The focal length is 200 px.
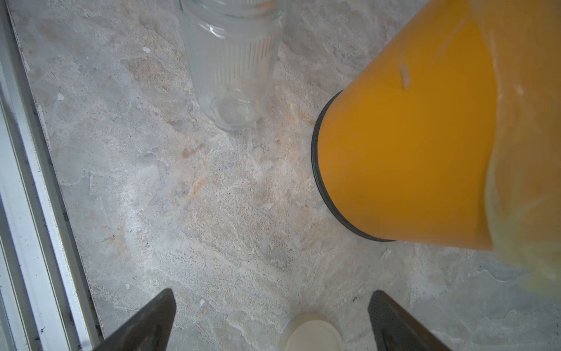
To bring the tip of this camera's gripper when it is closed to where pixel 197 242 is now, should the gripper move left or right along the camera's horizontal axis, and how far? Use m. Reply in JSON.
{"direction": "left", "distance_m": 0.094}

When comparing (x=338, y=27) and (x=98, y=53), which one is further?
(x=338, y=27)

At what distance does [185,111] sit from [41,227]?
193 mm

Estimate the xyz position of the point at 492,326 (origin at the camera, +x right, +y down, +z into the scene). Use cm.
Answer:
(36.4, 21.9, 32.4)

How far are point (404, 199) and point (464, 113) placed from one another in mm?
77

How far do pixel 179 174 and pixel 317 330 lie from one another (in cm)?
25.5

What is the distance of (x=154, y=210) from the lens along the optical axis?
23.7 cm

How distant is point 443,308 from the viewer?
30.8 cm

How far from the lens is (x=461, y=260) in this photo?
13.01 inches

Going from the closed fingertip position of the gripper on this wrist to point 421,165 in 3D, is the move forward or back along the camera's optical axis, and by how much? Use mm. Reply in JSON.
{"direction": "forward", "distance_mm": 53}

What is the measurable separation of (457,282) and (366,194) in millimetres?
268

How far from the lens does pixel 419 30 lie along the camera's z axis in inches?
5.58

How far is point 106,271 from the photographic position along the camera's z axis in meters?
0.217

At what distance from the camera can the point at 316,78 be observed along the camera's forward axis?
31.9cm

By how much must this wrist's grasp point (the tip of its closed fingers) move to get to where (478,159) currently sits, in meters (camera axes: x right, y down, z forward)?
(0.121, -0.064, 0.021)

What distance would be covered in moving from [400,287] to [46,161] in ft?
1.587

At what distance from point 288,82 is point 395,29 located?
261 mm

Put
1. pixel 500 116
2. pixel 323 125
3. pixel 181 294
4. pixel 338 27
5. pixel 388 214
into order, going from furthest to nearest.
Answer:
pixel 338 27
pixel 323 125
pixel 181 294
pixel 388 214
pixel 500 116

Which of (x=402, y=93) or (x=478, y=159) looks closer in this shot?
(x=478, y=159)

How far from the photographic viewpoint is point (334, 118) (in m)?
0.247

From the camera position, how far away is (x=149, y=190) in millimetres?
238

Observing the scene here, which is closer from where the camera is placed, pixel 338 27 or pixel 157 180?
pixel 157 180

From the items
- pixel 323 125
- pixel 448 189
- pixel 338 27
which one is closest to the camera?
pixel 448 189

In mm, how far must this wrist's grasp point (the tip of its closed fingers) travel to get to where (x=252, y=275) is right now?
169

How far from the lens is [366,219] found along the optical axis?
0.795ft

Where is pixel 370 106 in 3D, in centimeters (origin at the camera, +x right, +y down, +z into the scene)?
(9.0, -6.8, 18.3)

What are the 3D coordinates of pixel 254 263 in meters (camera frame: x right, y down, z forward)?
(-0.024, 0.095, 0.254)
